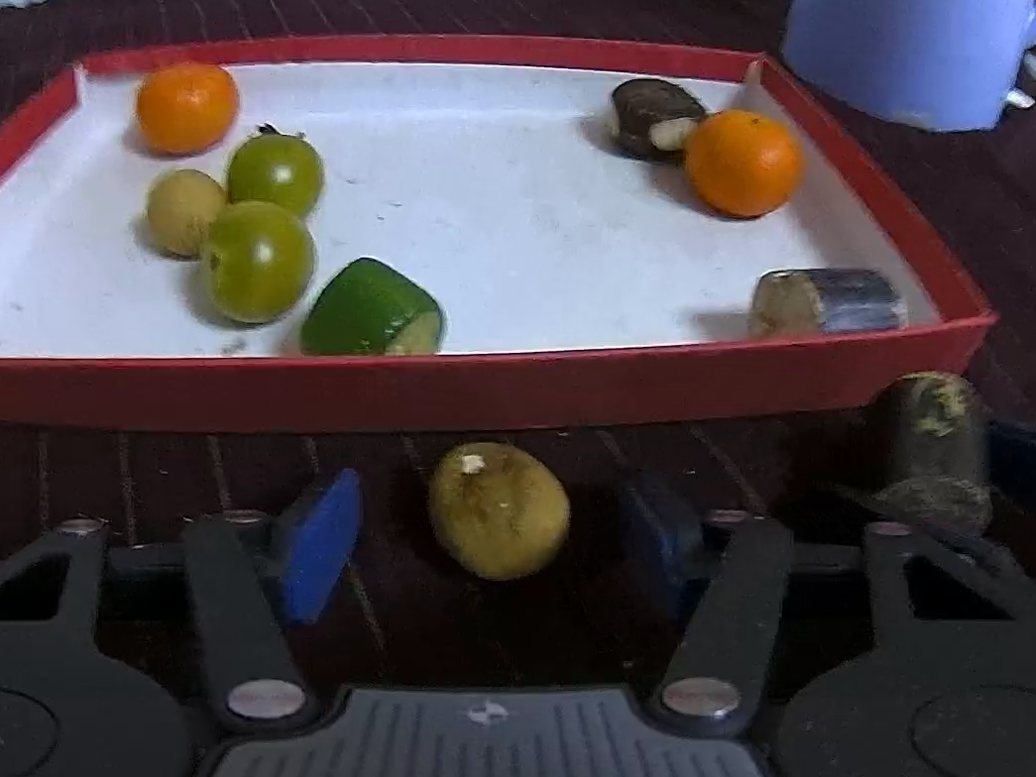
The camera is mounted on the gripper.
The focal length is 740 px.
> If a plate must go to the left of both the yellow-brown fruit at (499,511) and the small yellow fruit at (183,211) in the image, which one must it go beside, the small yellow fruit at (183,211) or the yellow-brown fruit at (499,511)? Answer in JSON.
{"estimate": "the small yellow fruit"}
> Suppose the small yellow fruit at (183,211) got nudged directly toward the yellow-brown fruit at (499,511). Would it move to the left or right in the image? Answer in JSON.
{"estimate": "right"}
